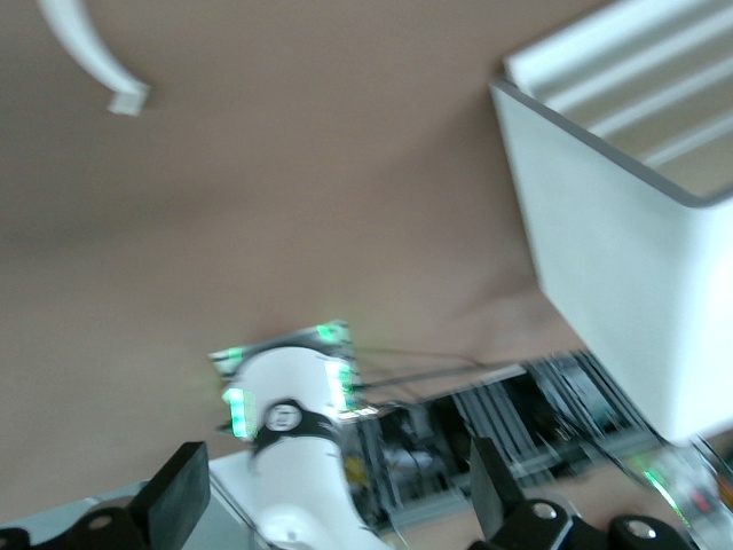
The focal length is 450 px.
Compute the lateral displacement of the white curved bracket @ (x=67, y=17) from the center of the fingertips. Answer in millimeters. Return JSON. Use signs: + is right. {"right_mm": -230}
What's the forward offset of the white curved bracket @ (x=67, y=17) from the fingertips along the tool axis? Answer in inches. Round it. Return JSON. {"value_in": 8}
